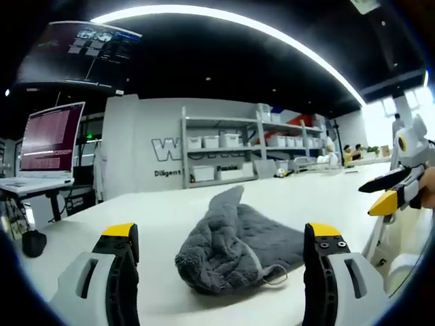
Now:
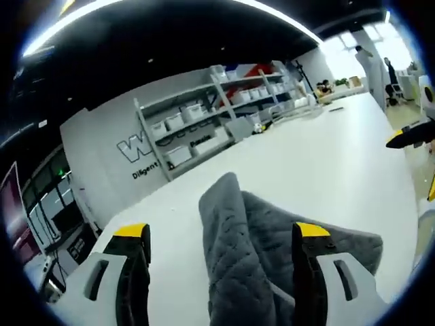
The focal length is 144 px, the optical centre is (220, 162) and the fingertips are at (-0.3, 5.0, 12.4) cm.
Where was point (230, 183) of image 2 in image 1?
[233, 192]
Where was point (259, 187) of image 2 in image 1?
[259, 206]
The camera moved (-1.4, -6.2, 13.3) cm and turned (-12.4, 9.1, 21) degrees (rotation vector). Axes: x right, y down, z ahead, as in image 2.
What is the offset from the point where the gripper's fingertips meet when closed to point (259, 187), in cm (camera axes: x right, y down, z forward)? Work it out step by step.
Match in image 1: (259, 206)
Lens distortion: small
With the camera's turn undone = (259, 206) rotated by (12.4, -9.1, -21) degrees = (242, 162)
Disparity in y = 162 - 187 = -25 px
Pixels from centre = 162 - 162 = 0 px
Depth = (focal length * move down - pixels from centre * move ahead) / disparity = (144 * (-6.2) - 0 * 13.3) / (-25) = (-892.8 - 0) / (-25) = -892.8 / (-25) = 35.7 cm
Right of the camera ≈ 10.0 cm
Down from the camera ≈ 6.3 cm
Offset = (right, down, depth) - fingertips = (10.0, 6.3, 35.7) - (-0.3, 5.0, 12.4) = (10.3, 1.3, 23.3) cm
If I closed now, would that point be between the fingertips? no
